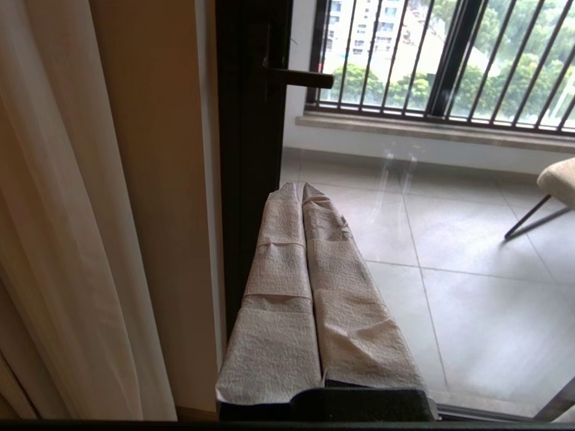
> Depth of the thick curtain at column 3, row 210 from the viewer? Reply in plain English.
0.50 meters.
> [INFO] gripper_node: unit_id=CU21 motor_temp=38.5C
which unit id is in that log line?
The unit id is CU21.
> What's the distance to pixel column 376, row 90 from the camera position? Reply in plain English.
Roughly 2.05 meters.
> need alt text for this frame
Two wrapped gripper fingers in front of a glass door leading to a tiled balcony.
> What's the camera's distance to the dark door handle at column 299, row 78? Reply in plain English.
It's 0.53 meters away.
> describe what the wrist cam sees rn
The gripper's two tape-wrapped fingers point toward a dark-framed glass door with a lever handle. A pale curtain hangs on the left, and through the glass there's a tiled balcony with a railing and part of a chair. Trees and buildings are visible outside.
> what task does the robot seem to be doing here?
Possibly reaching to open a door
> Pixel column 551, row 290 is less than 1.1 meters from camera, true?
No.
